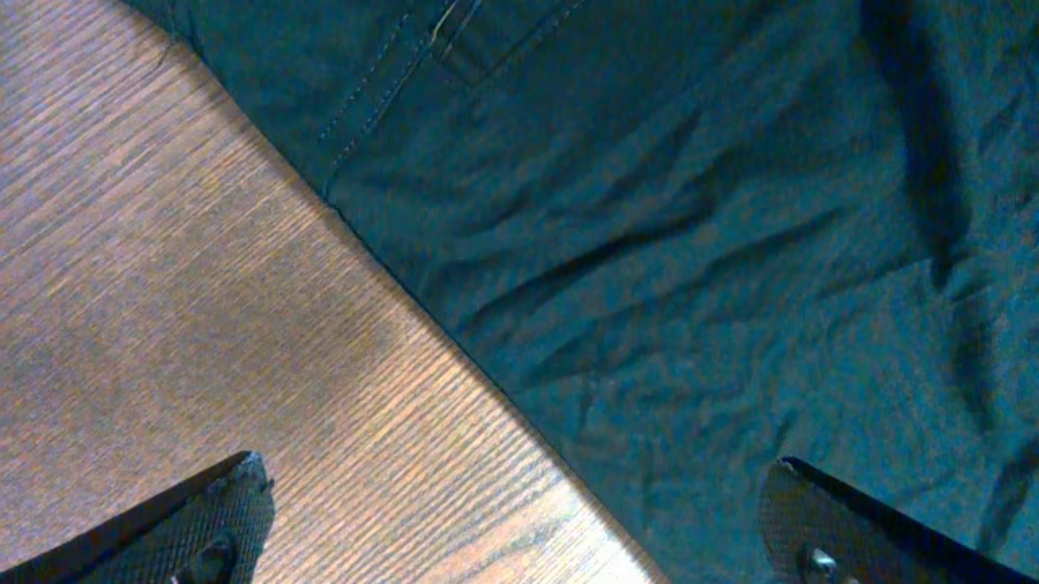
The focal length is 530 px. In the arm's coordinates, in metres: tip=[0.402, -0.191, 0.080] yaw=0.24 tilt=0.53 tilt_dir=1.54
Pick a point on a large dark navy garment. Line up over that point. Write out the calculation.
Large dark navy garment: pixel (732, 244)
Spot straight below the gripper: (475, 410)
Gap right in the image ≈ 0.101 m
Gap up in the image ≈ 0.062 m
Image right, in the arm's axes = (cos(yaw), sin(yaw)) = (cos(0.24), sin(0.24)) = (0.971, 0.238)
Image up, in the arm's axes = (-sin(yaw), cos(yaw)) = (-0.238, 0.971)
Move = gap right × image right + gap up × image up = 0.101 × (0.971, 0.238) + 0.062 × (-0.238, 0.971) = (0.083, 0.084) m
Target = tip + move = (0.402, -0.191) + (0.083, 0.084) = (0.485, -0.107) m
Length of the move = √(0.083² + 0.084²) = 0.118 m
Lined up already (within 0.02 m)? 0.118 ≥ 0.02, so no
